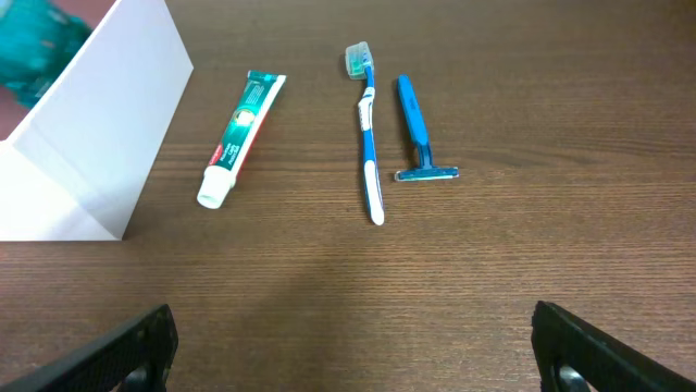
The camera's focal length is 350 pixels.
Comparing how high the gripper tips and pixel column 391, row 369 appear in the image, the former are higher.
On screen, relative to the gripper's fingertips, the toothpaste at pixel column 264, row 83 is higher.
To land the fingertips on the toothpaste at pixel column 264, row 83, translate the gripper 2.8 in left, 1.2 in up and 9.8 in forward.
